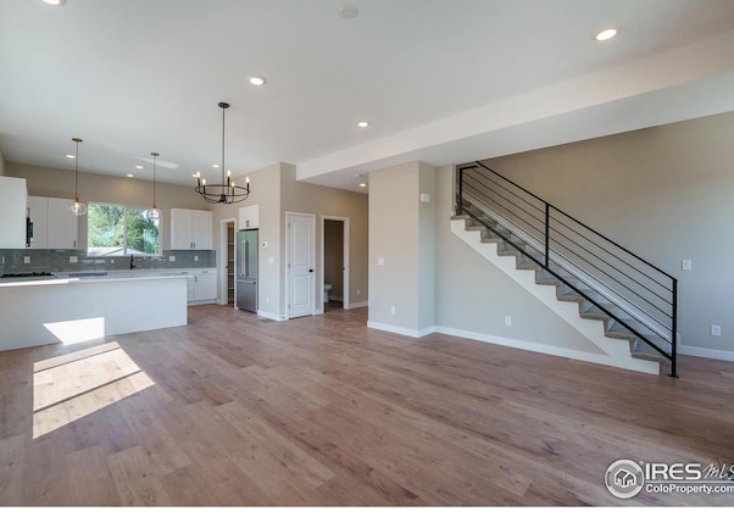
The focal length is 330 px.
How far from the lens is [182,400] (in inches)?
116

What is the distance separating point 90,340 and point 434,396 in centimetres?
504

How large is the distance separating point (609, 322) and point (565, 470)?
2782mm

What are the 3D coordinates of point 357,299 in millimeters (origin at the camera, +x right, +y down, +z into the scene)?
(-227, 997, 8147)

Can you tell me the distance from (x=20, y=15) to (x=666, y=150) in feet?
22.6

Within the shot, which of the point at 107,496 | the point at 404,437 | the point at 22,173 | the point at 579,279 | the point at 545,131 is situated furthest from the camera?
the point at 22,173

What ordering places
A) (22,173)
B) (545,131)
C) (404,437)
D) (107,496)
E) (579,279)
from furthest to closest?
(22,173) > (579,279) > (545,131) > (404,437) > (107,496)

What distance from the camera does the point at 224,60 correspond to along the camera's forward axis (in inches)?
120

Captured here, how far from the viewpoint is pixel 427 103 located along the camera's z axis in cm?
388

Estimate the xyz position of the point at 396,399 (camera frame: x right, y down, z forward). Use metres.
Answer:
(0.27, 1.27, 3.00)

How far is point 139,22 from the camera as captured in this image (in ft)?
8.39

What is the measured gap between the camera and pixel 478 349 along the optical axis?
4.59 m

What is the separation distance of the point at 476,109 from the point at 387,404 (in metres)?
3.44

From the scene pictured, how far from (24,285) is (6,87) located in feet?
8.28

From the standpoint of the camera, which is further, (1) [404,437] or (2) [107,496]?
(1) [404,437]

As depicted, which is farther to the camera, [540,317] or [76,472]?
[540,317]

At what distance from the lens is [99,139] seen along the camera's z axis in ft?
17.0

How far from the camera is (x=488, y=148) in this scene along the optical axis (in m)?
4.56

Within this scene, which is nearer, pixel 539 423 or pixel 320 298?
pixel 539 423

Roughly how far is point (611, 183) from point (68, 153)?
8.88 m

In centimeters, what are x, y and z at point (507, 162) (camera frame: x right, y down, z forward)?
(252, -171, 603)

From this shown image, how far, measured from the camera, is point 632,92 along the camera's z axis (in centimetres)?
306

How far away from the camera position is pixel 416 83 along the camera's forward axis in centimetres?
345
